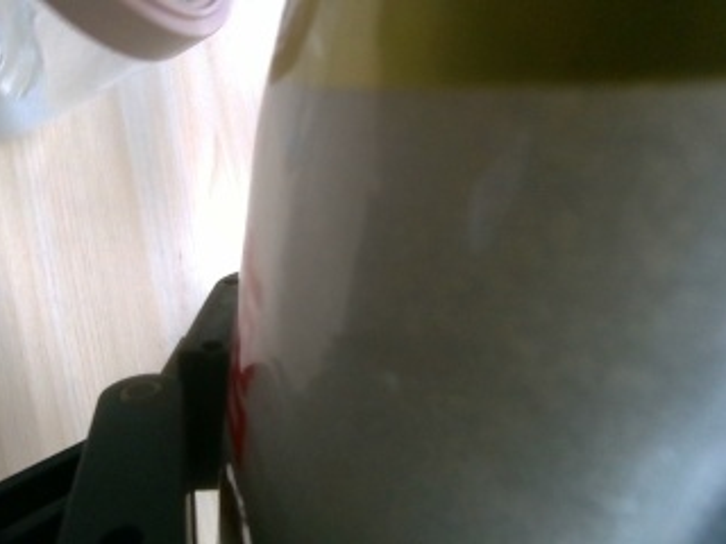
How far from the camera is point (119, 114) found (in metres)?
0.216

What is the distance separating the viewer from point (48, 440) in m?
0.155

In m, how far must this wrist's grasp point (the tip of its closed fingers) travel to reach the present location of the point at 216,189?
0.184

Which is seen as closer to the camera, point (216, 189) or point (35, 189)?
point (35, 189)

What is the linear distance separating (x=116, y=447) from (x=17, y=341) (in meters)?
0.126

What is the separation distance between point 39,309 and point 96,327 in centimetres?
2.3

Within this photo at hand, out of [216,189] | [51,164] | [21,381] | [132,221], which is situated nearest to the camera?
[21,381]

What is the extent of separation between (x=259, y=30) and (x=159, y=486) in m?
0.369

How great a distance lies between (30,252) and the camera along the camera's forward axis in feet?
0.537

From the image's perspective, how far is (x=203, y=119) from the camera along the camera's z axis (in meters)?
0.273

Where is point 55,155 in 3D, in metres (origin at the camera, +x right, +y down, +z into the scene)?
(-0.120, -0.045, 0.181)

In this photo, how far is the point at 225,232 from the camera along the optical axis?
267 mm

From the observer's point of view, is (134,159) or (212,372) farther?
(134,159)

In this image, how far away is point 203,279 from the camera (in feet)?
0.793

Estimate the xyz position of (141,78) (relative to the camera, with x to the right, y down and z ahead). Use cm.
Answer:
(-11.0, -9.6, 23.5)

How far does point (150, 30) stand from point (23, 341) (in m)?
0.110

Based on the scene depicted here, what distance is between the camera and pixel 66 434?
0.161 m

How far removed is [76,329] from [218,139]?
14.9 centimetres

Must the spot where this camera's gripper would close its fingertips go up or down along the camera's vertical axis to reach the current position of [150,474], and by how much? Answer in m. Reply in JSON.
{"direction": "down", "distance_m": 0.017}

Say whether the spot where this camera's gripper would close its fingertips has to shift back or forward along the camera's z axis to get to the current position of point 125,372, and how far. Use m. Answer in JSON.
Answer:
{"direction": "forward", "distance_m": 0.076}

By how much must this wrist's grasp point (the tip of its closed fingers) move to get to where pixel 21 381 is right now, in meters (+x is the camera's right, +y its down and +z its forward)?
(-0.111, 0.030, 0.039)

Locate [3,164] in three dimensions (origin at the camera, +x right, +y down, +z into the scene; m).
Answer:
(-0.126, -0.038, 0.162)

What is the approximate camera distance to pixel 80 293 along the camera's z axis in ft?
0.585

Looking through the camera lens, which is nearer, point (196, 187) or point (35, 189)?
point (35, 189)

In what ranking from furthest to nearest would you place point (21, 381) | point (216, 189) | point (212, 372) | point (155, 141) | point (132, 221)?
point (216, 189), point (155, 141), point (132, 221), point (21, 381), point (212, 372)

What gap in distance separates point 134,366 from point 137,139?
0.349 ft

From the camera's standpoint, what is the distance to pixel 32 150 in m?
0.173
